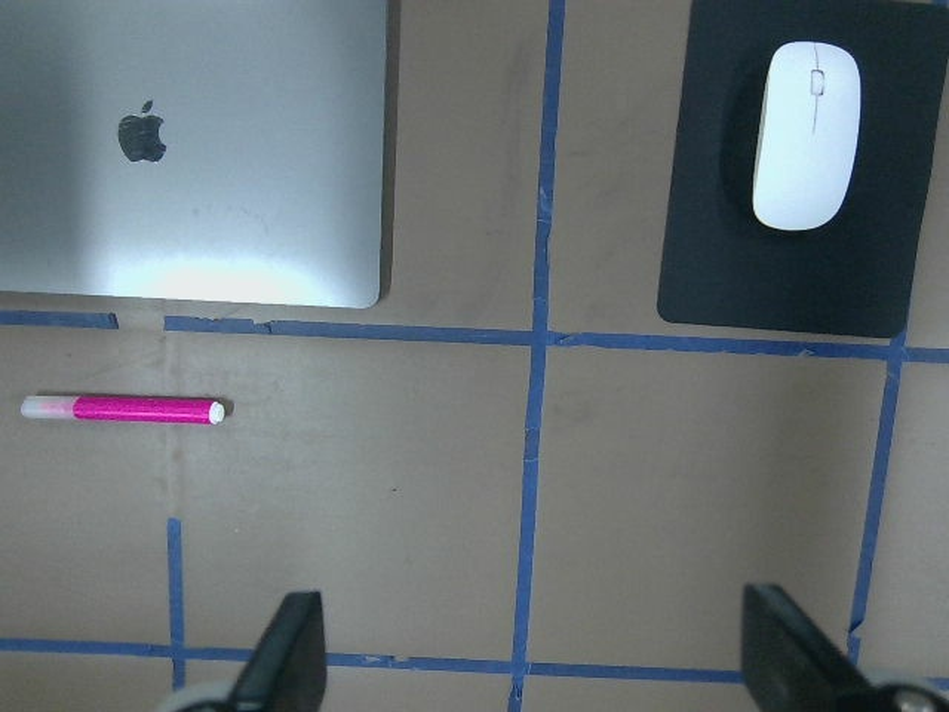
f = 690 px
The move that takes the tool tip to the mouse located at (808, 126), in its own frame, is 0.186 m right, 0.166 m up and 0.274 m forward.
